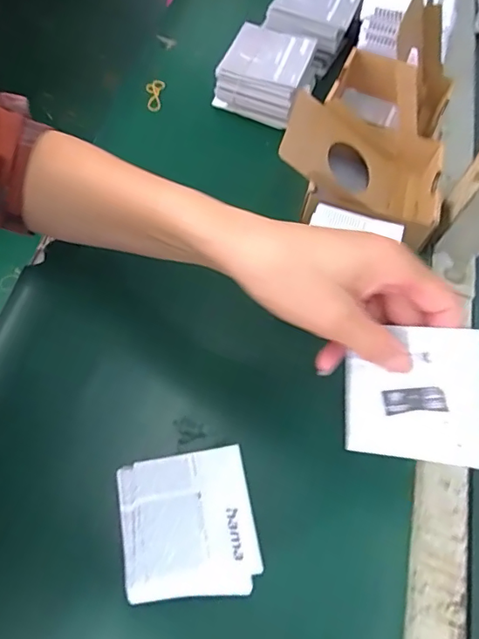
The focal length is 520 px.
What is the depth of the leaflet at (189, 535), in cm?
33.0
